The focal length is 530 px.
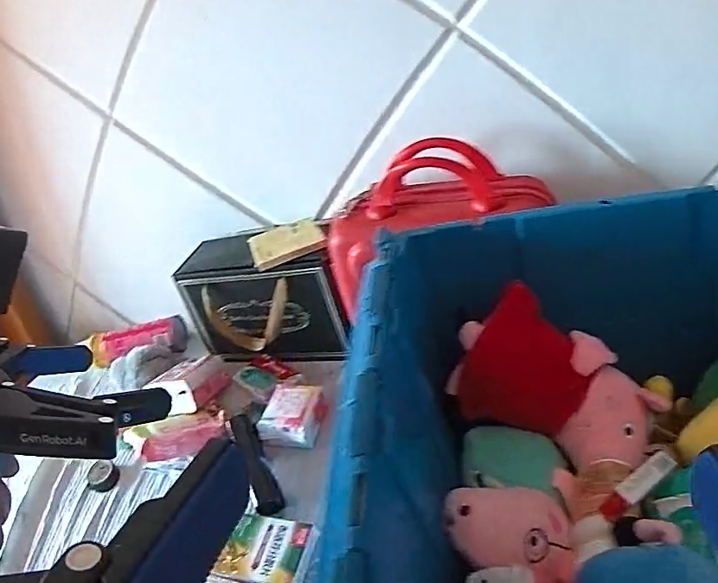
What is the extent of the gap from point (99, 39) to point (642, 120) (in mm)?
869

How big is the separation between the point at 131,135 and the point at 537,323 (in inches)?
29.72

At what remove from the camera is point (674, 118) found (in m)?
0.616

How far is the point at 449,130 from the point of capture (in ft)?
2.354

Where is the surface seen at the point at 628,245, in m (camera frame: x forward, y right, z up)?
(0.434, 0.241, 0.043)

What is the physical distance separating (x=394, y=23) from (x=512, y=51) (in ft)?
0.533

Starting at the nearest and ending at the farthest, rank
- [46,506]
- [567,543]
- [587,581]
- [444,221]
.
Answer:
[587,581], [567,543], [444,221], [46,506]

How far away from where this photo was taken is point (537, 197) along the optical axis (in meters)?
0.615

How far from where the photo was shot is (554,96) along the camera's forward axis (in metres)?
0.650

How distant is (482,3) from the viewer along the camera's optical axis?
60.8cm

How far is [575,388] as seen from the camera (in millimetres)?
405

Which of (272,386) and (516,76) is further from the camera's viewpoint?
(272,386)

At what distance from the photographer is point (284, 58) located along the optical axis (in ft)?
2.340

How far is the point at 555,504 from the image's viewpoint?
1.182ft

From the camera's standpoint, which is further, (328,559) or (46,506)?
(46,506)

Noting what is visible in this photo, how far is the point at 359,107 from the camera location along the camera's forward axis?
73.1 centimetres

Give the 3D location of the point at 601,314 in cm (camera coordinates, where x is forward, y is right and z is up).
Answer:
(46.4, 22.7, -2.2)

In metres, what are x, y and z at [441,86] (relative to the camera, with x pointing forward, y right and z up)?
(0.685, 0.105, 0.281)

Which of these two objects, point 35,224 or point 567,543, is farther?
point 35,224

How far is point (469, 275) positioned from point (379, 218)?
0.728ft

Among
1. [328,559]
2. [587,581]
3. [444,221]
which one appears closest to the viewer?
[328,559]

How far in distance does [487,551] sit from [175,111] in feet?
2.537

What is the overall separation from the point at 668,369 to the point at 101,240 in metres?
1.012
